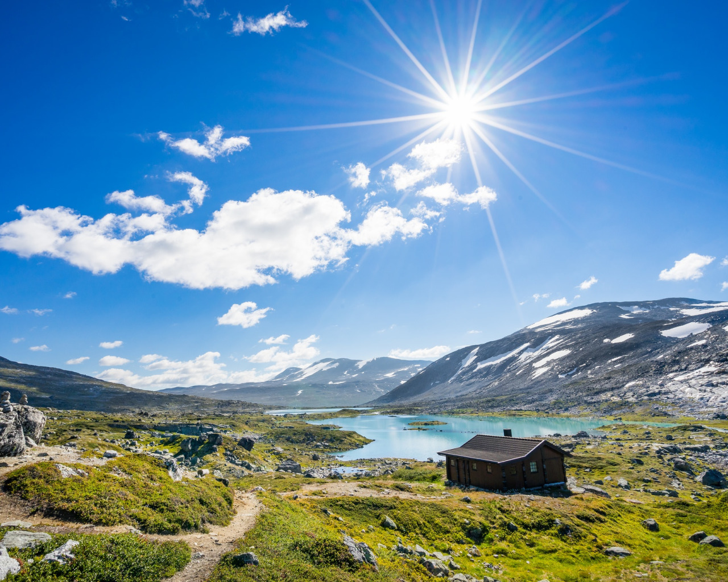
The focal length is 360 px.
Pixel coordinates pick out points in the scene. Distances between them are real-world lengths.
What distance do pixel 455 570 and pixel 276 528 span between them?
11699 millimetres

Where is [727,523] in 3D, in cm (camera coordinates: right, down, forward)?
(3067, 1959, 3006)

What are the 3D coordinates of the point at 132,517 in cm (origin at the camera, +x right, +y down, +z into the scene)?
(-1191, 1167, 1836)

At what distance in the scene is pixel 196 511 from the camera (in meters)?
21.8

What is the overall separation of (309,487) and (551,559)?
2565 cm

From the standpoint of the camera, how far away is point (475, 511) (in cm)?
3131

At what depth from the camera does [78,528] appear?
16.0 metres

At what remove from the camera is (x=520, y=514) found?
102 ft

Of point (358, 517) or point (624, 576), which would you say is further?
point (358, 517)

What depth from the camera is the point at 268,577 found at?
15406mm

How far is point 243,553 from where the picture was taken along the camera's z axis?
16.5 meters

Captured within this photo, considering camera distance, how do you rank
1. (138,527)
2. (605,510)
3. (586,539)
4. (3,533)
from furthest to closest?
(605,510) > (586,539) > (138,527) > (3,533)

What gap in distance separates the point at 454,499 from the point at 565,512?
9.68 metres

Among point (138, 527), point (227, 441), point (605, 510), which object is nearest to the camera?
point (138, 527)

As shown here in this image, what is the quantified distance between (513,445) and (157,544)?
126 feet

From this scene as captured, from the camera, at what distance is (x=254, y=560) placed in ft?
53.7

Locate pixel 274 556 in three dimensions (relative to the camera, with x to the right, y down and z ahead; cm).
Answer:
(-445, 1327, 1783)

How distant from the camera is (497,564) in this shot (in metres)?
24.3

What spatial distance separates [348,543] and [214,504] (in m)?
9.93

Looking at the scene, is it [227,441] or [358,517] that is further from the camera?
[227,441]

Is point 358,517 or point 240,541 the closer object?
point 240,541

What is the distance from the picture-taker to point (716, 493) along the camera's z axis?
38.6 m

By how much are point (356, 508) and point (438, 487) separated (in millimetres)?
17207
